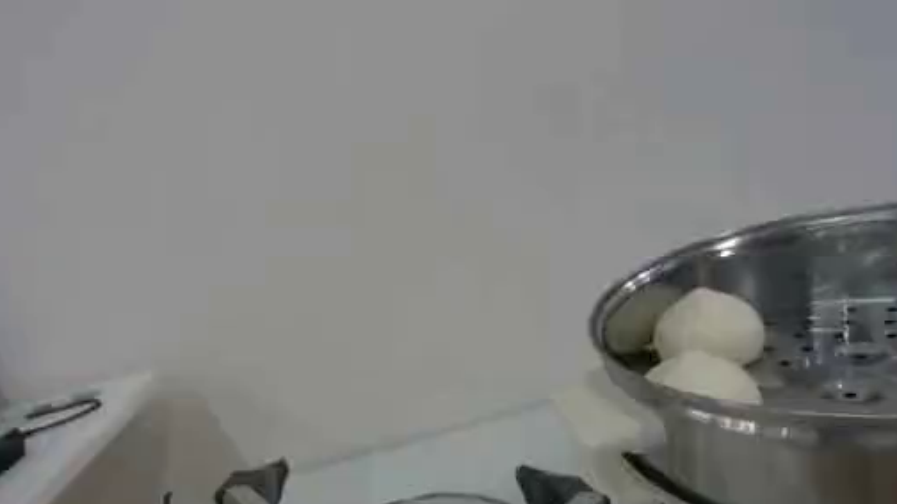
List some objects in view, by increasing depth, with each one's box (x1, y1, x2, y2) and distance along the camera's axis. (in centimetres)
white steamed bun: [646, 351, 762, 404], 37.1 cm
white steamed bun: [653, 287, 765, 365], 43.2 cm

